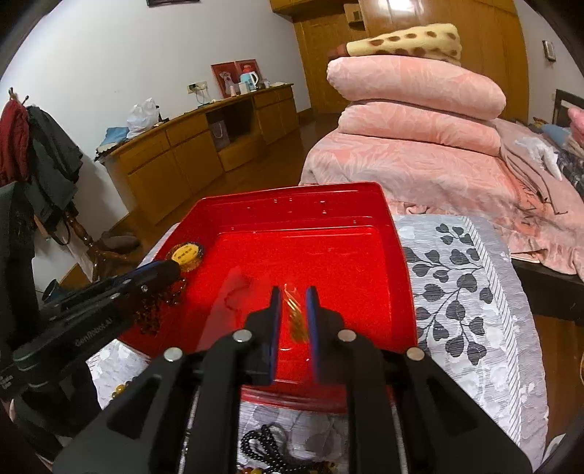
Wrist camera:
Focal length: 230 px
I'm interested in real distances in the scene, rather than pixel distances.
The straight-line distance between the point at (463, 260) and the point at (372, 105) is 666 mm.
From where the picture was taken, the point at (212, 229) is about 325 mm away.
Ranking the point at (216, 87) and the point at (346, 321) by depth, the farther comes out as the point at (216, 87).
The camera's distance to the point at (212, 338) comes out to 205 mm.
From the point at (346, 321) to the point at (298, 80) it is 3898 mm.
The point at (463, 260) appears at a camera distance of 211 mm.
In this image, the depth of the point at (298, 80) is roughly 3021 mm.
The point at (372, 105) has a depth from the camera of 650 mm.
